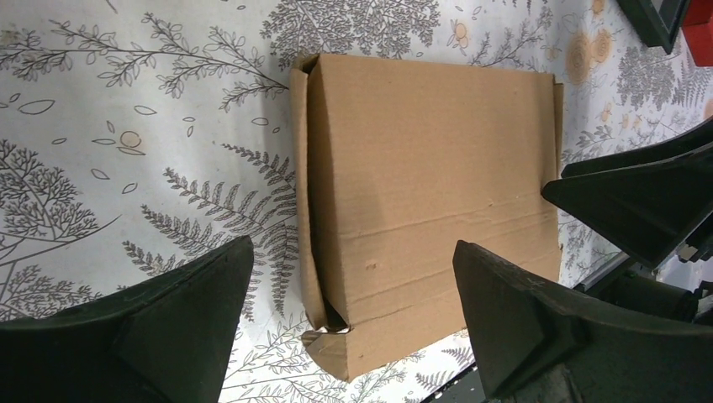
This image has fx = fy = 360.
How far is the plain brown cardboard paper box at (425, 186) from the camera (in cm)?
20.2
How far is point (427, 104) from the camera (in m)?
0.197
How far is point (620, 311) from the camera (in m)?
0.081
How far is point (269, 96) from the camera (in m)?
0.186
